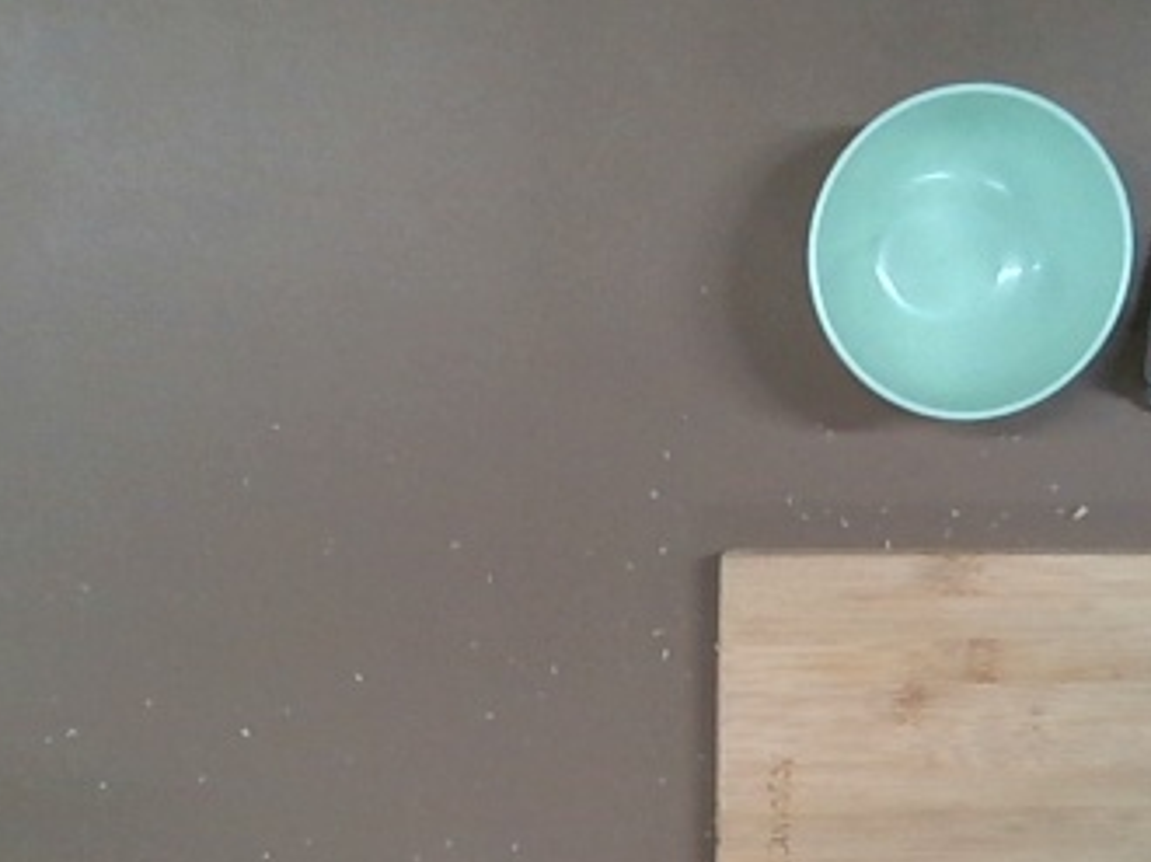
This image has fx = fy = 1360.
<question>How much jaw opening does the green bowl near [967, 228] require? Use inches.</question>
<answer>4.6 inches</answer>
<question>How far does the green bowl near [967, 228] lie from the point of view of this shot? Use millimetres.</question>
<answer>528 millimetres</answer>
